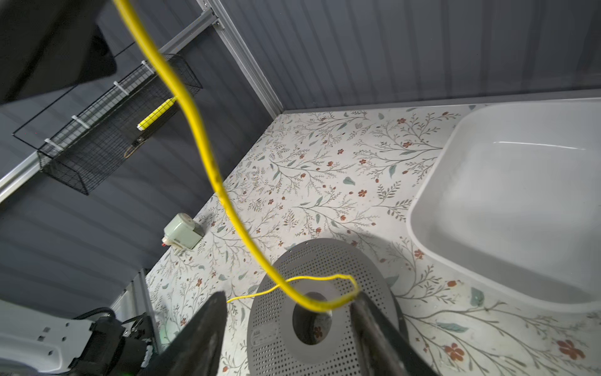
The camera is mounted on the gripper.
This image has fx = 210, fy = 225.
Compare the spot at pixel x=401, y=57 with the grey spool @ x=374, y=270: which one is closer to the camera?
grey spool @ x=374, y=270
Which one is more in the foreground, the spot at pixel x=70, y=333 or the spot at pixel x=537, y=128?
spot at pixel x=537, y=128
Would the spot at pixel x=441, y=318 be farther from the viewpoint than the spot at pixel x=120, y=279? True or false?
false
